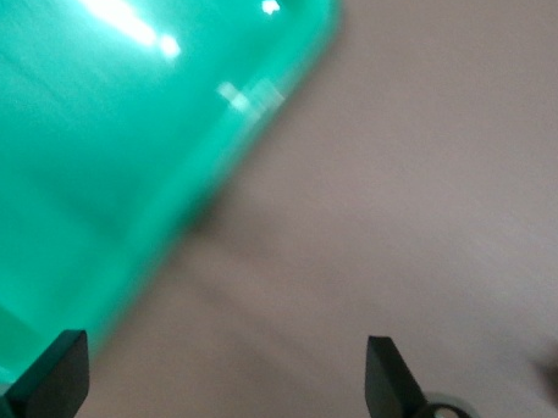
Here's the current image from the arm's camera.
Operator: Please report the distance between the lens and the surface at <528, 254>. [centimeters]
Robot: Looks like 24.8 cm.
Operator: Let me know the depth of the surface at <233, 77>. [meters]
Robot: I'd estimate 0.227 m.
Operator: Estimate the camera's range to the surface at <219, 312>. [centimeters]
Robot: I'd estimate 24.8 cm.
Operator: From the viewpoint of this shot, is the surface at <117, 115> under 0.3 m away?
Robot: yes
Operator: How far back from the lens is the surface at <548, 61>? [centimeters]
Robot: Looks like 23.2 cm.
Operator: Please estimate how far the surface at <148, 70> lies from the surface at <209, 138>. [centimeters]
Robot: Just about 5.0 cm.
